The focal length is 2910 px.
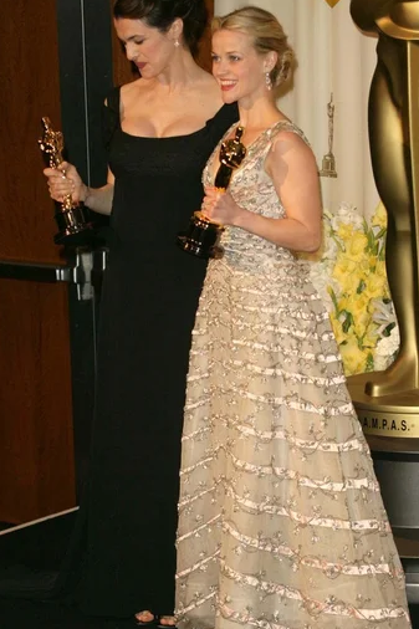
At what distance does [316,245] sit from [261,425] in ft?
1.54

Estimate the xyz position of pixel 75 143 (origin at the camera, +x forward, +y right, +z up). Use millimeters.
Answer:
(10031, -463, 590)

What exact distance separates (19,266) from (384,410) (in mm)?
2029

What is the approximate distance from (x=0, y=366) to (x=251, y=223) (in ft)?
12.2

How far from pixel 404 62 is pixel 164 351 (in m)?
1.16

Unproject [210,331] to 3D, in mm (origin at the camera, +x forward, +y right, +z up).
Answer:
(7535, 3, -44)

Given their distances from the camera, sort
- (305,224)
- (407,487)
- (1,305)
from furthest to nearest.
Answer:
(1,305), (407,487), (305,224)

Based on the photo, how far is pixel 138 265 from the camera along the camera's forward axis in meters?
7.94

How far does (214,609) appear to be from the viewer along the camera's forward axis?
7614mm

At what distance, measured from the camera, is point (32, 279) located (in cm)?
1017

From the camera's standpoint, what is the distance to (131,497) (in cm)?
810

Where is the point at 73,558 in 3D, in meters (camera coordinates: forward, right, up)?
(8.39, -0.39, -0.71)

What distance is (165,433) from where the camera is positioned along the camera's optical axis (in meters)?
7.99

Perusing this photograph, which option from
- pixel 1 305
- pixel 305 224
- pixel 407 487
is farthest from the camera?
pixel 1 305

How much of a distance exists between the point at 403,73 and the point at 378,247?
1.16 m

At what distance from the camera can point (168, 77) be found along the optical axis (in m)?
7.99

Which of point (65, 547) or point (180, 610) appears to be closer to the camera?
point (180, 610)

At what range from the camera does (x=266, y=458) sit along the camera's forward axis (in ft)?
23.7

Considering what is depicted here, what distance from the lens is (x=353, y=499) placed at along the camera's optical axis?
23.9ft

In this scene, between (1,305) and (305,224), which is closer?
(305,224)

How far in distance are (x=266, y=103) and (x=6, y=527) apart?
12.2 feet

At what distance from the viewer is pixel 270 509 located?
7.27m

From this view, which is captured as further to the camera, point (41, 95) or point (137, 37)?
point (41, 95)
